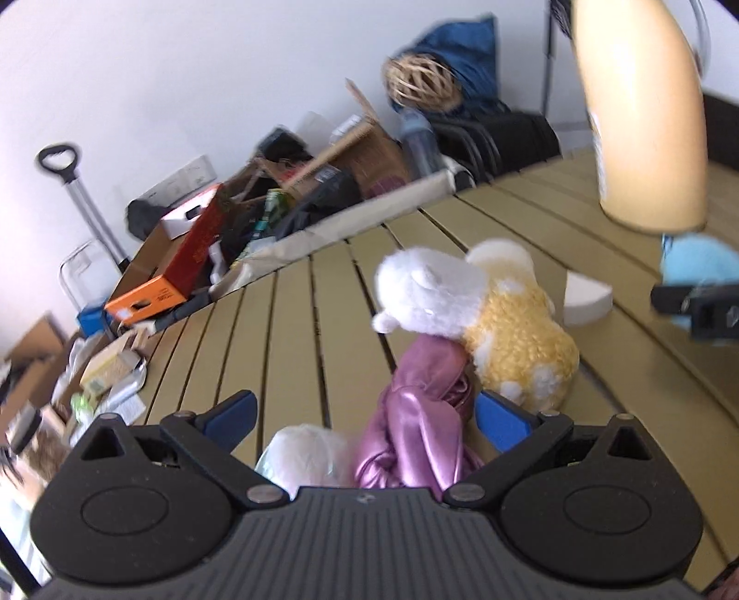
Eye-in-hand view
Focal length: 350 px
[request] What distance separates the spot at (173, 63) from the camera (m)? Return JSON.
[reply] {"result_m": 0.72}
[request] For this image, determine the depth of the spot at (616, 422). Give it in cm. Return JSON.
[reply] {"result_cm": 8}
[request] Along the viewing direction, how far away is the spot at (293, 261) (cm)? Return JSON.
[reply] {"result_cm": 54}
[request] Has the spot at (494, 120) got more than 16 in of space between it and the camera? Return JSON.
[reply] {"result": true}
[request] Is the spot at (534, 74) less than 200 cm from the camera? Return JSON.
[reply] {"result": true}
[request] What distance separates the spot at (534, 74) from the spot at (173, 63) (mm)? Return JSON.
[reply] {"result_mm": 1167}
